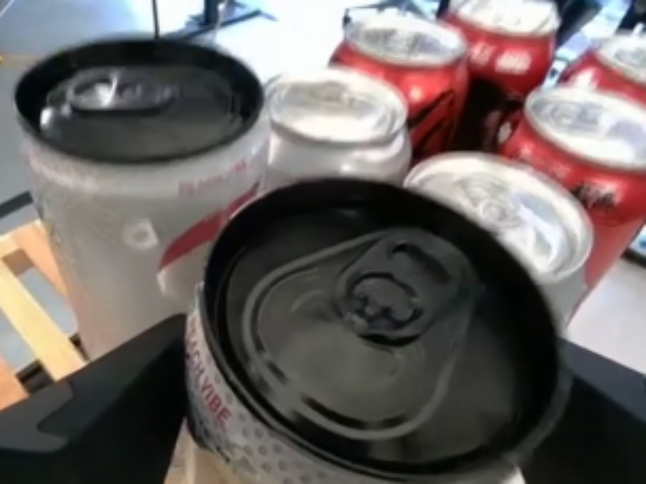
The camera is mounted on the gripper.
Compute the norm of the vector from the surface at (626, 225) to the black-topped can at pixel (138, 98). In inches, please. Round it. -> about 7 inches
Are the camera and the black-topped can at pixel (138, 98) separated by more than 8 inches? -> no
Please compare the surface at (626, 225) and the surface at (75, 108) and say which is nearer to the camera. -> the surface at (75, 108)
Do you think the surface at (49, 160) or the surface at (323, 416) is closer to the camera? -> the surface at (323, 416)
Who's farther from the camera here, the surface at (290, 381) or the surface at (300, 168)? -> the surface at (300, 168)
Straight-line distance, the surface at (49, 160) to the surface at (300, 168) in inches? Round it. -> about 3 inches
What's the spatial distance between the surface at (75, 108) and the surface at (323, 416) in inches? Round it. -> about 3 inches
